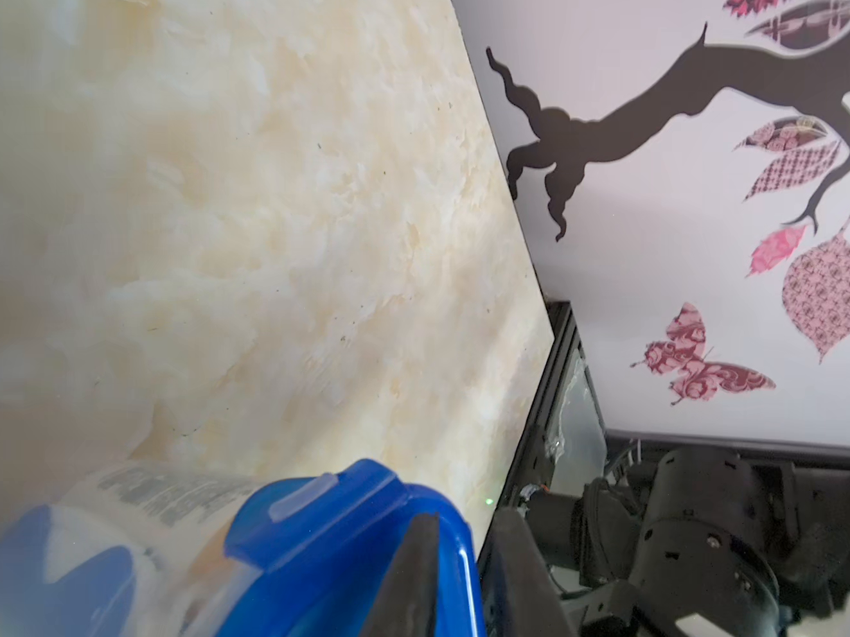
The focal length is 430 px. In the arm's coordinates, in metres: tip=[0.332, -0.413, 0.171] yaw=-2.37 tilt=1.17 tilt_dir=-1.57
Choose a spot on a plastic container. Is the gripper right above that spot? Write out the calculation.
Plastic container: pixel (175, 582)
Where the gripper would land: (458, 539)
Gap right in the picture ≈ -0.035 m
Gap up in the picture ≈ -0.005 m
Picture right, in the arm's axes = (cos(yaw), sin(yaw)) = (cos(-2.37), sin(-2.37)) = (-0.717, -0.697)
Picture up, in the arm's axes = (-sin(yaw), cos(yaw)) = (0.697, -0.717)
Move = gap right × picture right + gap up × picture up = -0.035 × (-0.717, -0.697) + (-0.005) × (0.697, -0.717) = (0.022, 0.028) m
Goal = tip + move = (0.332, -0.413) + (0.022, 0.028) = (0.354, -0.385) m
Distance to move = √(0.022² + 0.028²) = 0.036 m
Lined up (within 0.02 m)? 0.036 ≥ 0.02, so no
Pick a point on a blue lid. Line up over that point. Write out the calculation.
Blue lid: pixel (316, 532)
Where the gripper would land: (458, 539)
Gap right in the picture ≈ -0.025 m
Gap up in the picture ≈ 0.005 m
Picture right, in the arm's axes = (cos(yaw), sin(yaw)) = (cos(-2.37), sin(-2.37)) = (-0.717, -0.697)
Picture up, in the arm's axes = (-sin(yaw), cos(yaw)) = (0.697, -0.717)
Move = gap right × picture right + gap up × picture up = -0.025 × (-0.717, -0.697) + 0.005 × (0.697, -0.717) = (0.021, 0.014) m
Goal = tip + move = (0.332, -0.413) + (0.021, 0.014) = (0.353, -0.399) m
Distance to move = √(0.021² + 0.014²) = 0.025 m
Already lined up (within 0.02 m)? 0.025 ≥ 0.02, so no
